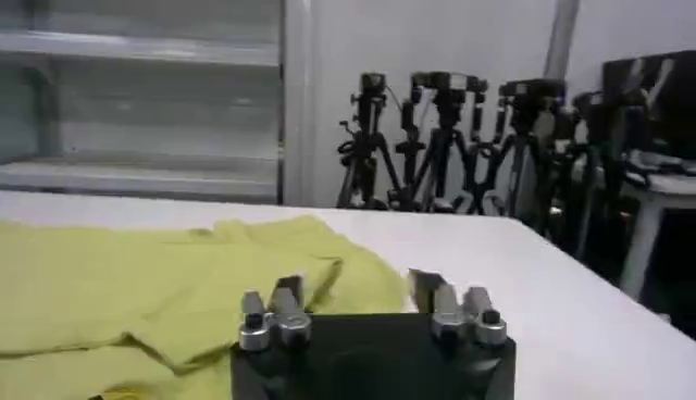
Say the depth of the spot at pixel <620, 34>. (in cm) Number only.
155
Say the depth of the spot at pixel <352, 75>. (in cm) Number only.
152
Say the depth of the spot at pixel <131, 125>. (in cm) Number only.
134
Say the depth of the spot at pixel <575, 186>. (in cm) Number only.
124
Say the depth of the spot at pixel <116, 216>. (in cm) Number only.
54
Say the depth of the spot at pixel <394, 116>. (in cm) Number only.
155
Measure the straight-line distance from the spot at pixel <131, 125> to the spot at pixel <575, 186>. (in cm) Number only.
162
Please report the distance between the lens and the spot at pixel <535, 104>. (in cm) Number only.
117
